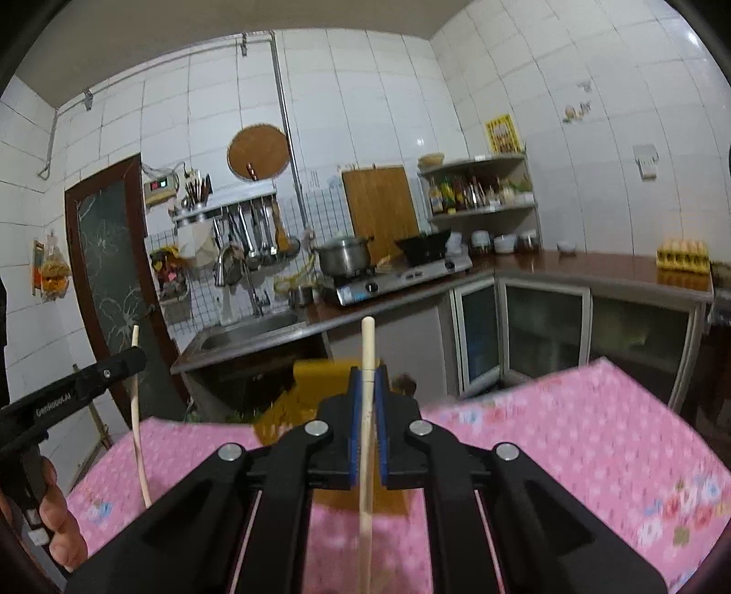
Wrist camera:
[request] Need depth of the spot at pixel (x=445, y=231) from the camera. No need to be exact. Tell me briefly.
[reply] That's 1.4 m.
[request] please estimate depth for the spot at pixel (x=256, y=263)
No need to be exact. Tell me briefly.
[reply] Maybe 1.3 m.
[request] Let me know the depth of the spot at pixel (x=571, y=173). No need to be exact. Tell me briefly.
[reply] About 1.2 m.
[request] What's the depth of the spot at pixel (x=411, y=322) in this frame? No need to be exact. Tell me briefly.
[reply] About 1.3 m.
